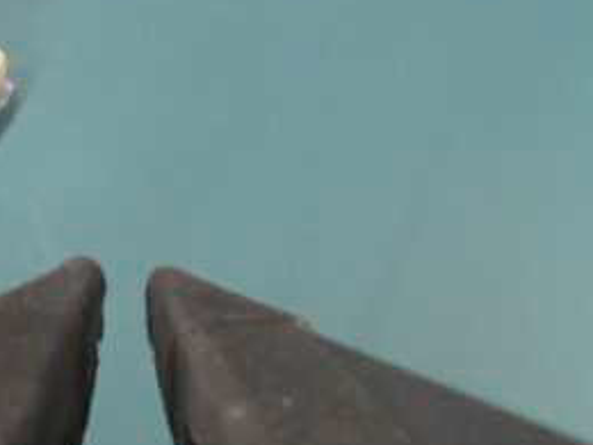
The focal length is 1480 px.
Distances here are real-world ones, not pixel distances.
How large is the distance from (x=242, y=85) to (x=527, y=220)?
0.05m

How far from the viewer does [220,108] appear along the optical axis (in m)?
0.23

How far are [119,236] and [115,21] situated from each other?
40mm

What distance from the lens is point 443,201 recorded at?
0.748ft

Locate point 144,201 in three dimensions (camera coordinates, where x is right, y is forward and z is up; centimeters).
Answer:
(-2.2, 21.4, 0.3)

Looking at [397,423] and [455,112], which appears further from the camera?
[455,112]

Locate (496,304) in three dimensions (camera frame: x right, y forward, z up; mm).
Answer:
(29, 220, -12)

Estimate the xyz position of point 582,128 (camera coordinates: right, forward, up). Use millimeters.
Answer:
(45, 244, 15)

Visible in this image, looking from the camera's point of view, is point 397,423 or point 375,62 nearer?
point 397,423

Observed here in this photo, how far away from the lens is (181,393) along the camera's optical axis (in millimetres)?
135

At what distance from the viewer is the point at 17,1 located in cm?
22.8

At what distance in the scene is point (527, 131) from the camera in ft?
0.79

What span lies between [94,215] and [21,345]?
0.304 feet

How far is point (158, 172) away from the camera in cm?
21.7

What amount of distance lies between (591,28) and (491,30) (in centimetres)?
1.9

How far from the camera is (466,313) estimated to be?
0.716 feet

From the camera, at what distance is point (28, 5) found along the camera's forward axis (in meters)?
0.23

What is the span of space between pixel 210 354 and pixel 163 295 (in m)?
0.02

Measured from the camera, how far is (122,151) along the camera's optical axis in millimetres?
217
